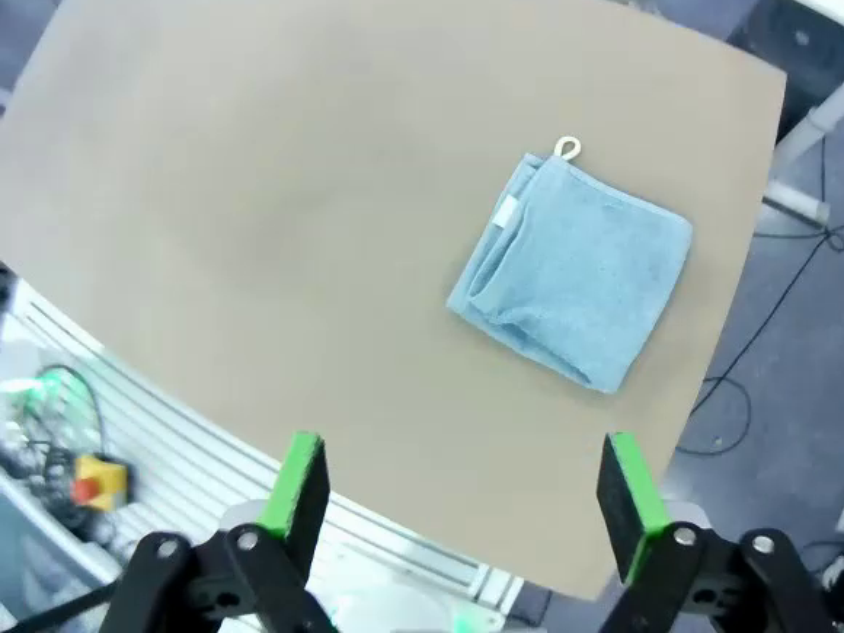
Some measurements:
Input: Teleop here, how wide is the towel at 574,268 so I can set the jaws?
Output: About 7.2 inches
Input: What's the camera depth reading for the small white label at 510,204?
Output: About 19.7 inches
